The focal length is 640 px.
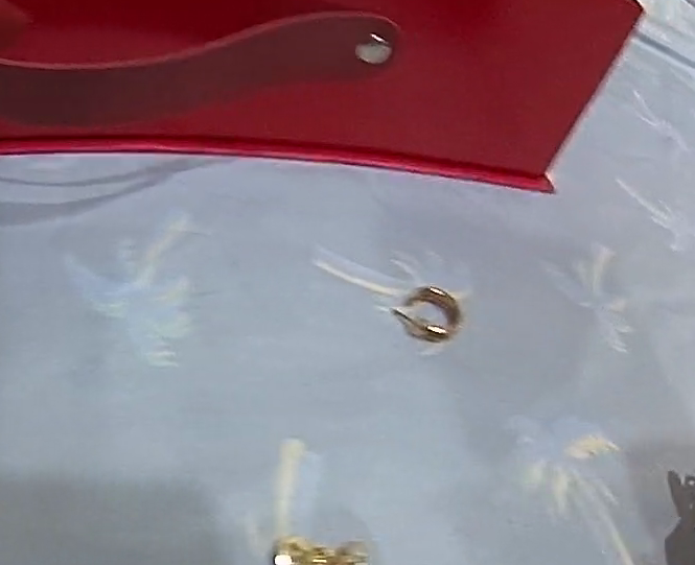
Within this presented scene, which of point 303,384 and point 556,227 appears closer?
point 303,384

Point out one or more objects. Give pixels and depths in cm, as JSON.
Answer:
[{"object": "red strap handle", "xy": [155, 91], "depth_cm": 16.2}]

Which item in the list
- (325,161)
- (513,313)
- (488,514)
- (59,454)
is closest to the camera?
(59,454)

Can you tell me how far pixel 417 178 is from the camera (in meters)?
0.24

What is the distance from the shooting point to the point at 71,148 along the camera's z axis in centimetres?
20.0

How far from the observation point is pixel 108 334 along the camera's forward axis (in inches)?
6.17

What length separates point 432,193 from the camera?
0.24m

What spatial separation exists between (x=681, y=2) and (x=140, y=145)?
0.59 m

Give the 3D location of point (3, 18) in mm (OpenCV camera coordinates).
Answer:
(-91, -79, 152)

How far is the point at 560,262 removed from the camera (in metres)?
0.23

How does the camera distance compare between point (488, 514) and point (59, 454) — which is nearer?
point (59, 454)

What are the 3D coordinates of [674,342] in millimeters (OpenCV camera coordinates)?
(128, 17, 228)

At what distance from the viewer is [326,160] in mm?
231

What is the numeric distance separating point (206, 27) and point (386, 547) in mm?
155

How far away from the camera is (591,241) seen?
0.824 ft

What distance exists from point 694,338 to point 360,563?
17.7 centimetres

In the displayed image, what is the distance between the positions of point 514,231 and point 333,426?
0.12m

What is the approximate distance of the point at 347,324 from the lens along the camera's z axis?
7.16 inches
